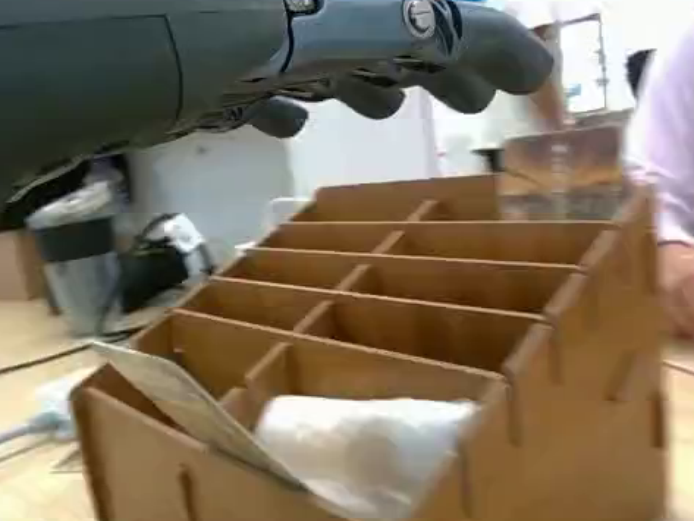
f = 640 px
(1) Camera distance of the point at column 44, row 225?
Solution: Around 66 cm.
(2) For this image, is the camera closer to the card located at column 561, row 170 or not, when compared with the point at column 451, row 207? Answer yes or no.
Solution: Yes.
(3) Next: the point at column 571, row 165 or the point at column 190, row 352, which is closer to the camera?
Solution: The point at column 571, row 165.
